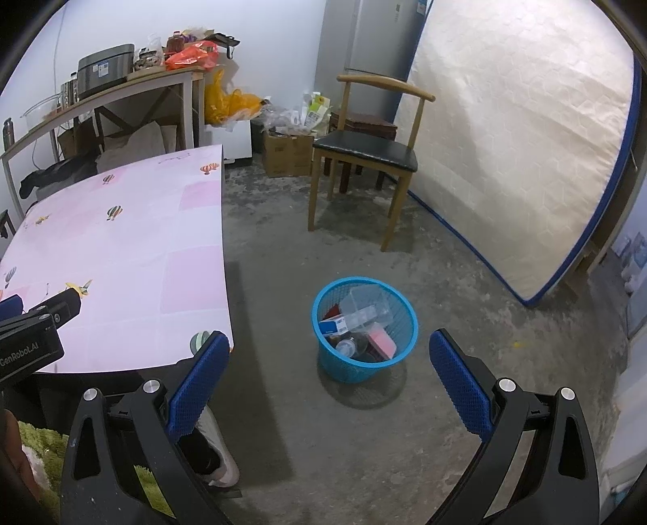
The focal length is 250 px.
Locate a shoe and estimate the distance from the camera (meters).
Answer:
[220, 452], 0.377 meters

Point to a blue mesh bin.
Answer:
(400,323)

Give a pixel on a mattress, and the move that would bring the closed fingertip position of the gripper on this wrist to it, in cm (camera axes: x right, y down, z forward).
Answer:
[525, 141], offset (90.6, -61.6, 65.0)

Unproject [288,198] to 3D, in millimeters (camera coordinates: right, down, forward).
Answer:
(-224, -363, 1295)

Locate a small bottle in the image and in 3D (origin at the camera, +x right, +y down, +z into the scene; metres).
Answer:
(346, 347), at (0.033, 0.173, 0.514)

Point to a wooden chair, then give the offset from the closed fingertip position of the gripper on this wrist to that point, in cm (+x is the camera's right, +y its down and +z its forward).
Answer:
[366, 151], offset (12.8, -45.3, 70.7)

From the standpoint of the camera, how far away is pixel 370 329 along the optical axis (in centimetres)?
55.0

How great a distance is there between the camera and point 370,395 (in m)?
0.610

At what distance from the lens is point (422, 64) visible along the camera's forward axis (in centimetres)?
114.7

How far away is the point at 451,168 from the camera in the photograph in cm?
121.2

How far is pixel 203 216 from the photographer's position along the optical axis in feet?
1.045

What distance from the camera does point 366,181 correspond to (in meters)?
1.580

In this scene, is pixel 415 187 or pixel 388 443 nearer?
pixel 388 443

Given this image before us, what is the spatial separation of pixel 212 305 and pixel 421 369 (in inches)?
26.41

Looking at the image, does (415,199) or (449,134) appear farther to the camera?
(415,199)

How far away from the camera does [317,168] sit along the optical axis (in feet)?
2.984

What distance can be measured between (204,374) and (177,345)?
13.0 centimetres

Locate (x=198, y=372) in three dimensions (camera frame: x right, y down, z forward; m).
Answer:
(-0.048, 0.039, 0.076)

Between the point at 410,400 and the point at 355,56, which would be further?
the point at 355,56

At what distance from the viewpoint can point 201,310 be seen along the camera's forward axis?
0.207 metres

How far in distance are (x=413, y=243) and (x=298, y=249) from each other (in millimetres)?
550

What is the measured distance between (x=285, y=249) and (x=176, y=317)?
2.665 ft

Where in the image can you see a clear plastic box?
(366, 301)
